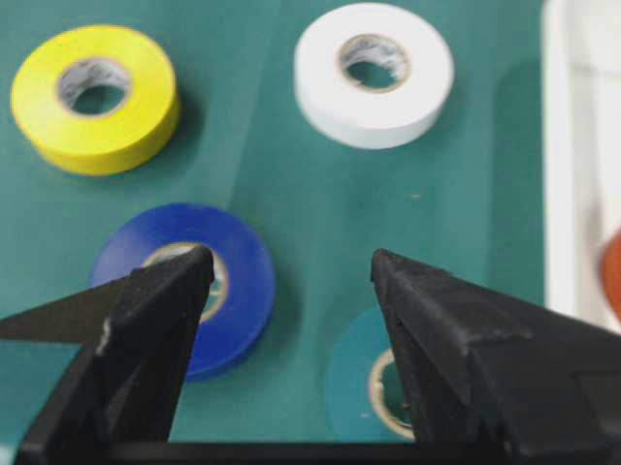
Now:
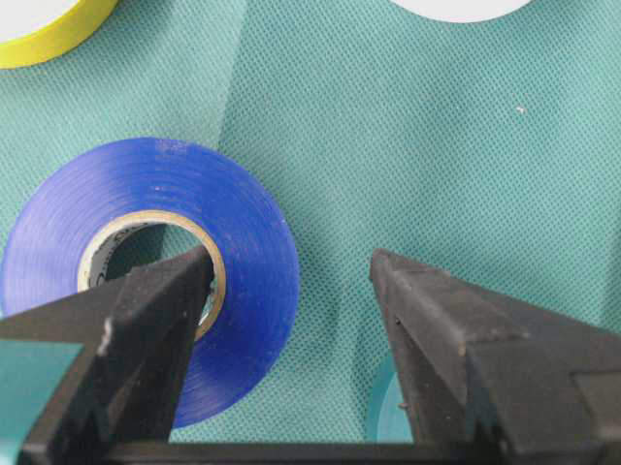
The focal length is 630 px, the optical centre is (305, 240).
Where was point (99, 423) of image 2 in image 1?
on the gripper
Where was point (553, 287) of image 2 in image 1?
hidden
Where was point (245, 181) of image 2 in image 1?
[242, 226]
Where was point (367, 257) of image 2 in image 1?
[321, 283]
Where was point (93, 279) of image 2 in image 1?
hidden
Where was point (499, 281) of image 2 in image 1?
hidden
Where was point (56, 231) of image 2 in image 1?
[127, 253]
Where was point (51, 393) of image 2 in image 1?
on the gripper
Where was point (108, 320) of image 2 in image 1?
on the gripper
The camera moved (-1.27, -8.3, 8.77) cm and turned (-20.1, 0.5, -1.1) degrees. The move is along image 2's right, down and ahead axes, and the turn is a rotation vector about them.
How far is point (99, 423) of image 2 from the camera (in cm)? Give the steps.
Same point in image 1: it moves with the camera, so can't triangulate
Depth ≈ 8.4 cm
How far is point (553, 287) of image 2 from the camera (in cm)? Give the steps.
Same point in image 1: hidden, so can't triangulate
Depth ≈ 18.7 cm
